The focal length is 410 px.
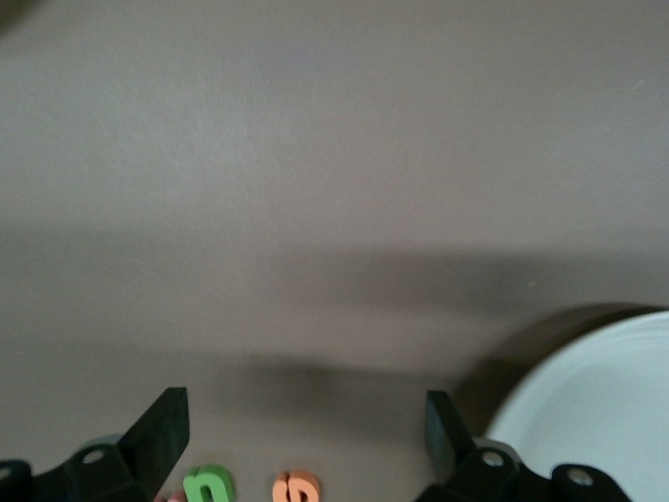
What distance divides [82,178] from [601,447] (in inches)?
12.25

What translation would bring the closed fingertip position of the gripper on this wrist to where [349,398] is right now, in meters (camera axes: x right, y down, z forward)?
(0.018, 0.021, 0.058)

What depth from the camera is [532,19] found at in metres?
0.19

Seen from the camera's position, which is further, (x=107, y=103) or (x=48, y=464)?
(x=48, y=464)

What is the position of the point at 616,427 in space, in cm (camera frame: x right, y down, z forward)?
(14.6, 9.1, 20.9)

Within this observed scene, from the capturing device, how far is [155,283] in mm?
220

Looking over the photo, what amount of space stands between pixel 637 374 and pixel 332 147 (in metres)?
0.19

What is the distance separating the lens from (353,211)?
21.0 cm

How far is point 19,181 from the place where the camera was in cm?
21.8

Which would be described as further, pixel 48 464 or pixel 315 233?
pixel 48 464

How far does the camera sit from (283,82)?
8.04 inches

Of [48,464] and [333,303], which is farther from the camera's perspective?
[48,464]

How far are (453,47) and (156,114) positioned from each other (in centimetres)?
15.5

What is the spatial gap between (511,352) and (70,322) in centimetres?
24.3

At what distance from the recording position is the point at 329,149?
0.678ft

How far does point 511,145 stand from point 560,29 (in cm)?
5.9

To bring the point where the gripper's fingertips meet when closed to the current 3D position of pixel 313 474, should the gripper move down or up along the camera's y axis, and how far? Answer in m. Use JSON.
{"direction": "down", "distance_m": 0.066}

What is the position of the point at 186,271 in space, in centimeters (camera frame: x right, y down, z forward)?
(-8.1, 1.0, 21.9)

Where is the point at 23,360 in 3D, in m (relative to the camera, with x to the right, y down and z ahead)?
(-0.180, 0.062, 0.230)

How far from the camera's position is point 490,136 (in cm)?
20.2

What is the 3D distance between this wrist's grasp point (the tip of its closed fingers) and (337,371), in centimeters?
5.8

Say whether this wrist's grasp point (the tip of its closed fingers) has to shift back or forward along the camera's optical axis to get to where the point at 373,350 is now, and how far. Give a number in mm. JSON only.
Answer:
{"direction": "forward", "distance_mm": 54}

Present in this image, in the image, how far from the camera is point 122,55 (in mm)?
207

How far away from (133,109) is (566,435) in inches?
11.19

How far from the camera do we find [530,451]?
0.696ft
